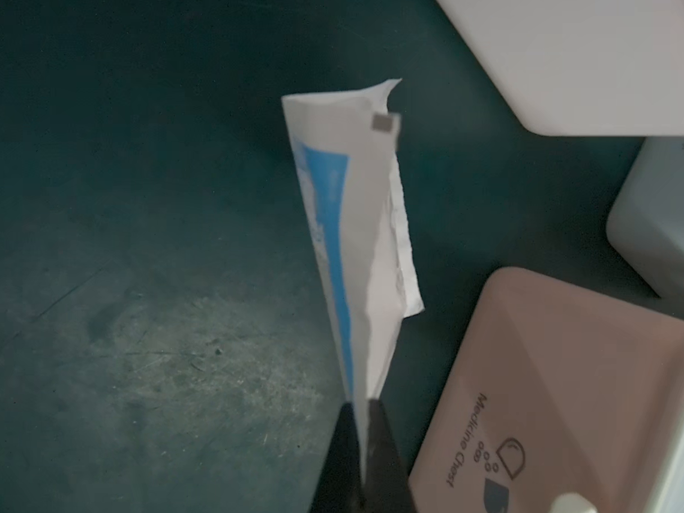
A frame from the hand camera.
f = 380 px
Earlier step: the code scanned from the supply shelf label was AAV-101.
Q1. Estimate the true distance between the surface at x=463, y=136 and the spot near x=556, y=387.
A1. Roughly 14.3 cm.

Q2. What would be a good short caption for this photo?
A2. White and blue packet above a dark green surface

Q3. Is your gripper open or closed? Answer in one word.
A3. Closed

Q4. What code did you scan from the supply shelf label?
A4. AAV-101

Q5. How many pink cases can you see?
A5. There is one pink case.

